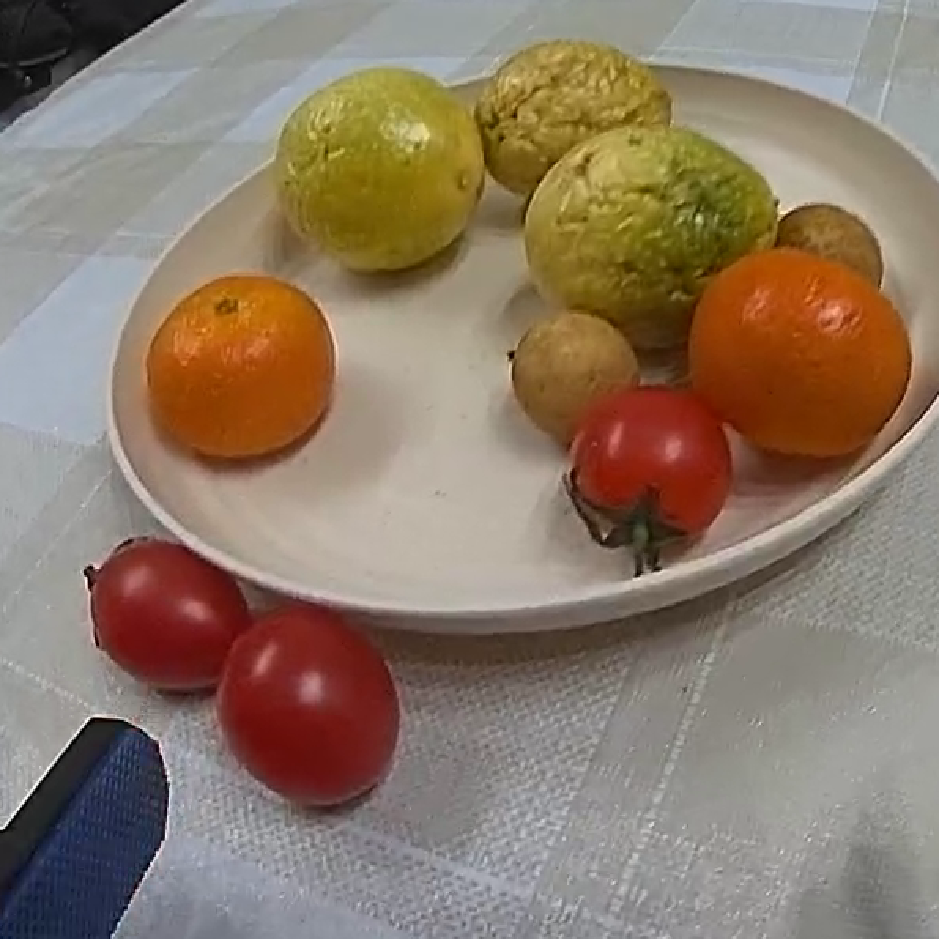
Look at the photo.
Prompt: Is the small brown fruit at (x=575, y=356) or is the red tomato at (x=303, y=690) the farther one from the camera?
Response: small brown fruit

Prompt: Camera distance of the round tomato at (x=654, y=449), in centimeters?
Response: 17

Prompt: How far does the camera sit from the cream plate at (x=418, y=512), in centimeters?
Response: 21

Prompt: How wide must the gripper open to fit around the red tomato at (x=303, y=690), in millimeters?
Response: 33

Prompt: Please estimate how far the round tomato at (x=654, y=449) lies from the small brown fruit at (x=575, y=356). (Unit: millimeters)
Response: 34

